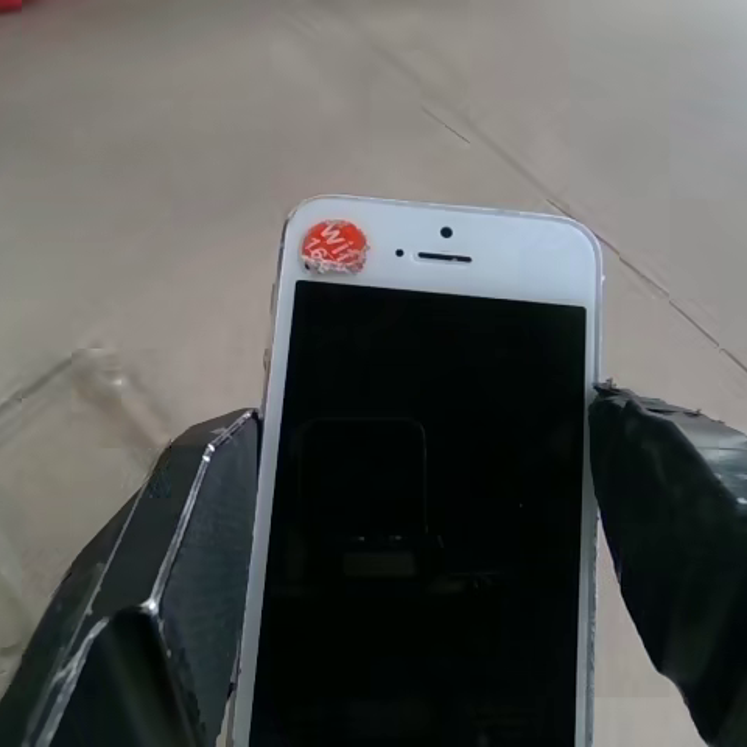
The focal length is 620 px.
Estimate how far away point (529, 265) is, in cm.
10.8
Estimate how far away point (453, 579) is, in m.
0.096
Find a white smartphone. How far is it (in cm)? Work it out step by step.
Pixel: (420, 599)
Edge pixels: (260, 470), (588, 478)
Span in the image = sqrt((588 - 260)^2 + (478 - 470)^2) = 328 px
True span: about 5.3 cm
Depth = focal length * true span / span in the image = 620 * 5.3 / 328 = 10.0 cm
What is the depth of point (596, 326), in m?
0.106
